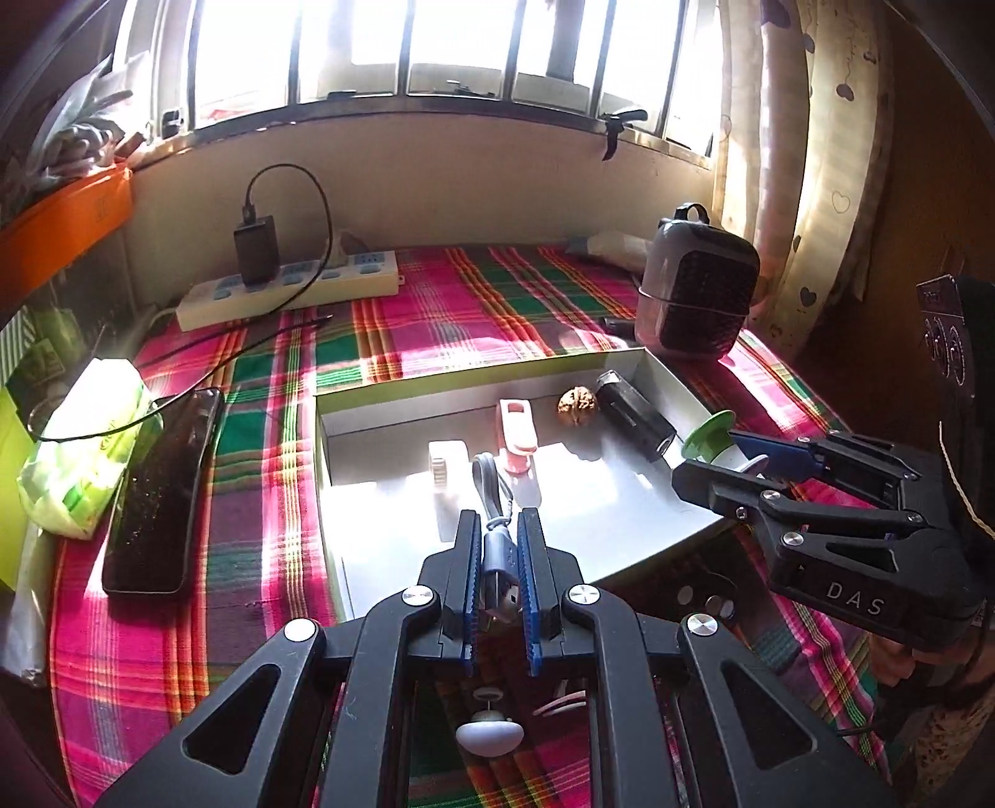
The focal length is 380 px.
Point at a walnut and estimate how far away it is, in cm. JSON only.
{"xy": [578, 405], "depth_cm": 24.1}
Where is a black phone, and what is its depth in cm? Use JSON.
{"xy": [171, 478], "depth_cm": 17.2}
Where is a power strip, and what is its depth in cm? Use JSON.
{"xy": [371, 273], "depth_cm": 35.3}
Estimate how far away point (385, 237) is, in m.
0.46
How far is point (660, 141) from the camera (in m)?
0.46
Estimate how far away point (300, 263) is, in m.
0.36
